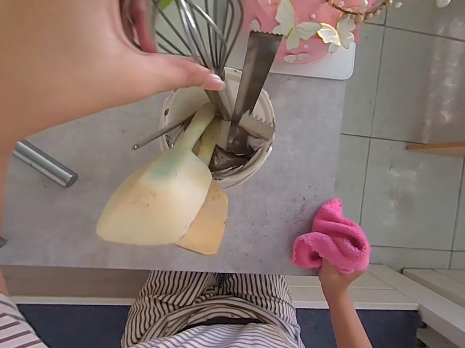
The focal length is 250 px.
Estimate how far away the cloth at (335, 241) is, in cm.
35.9
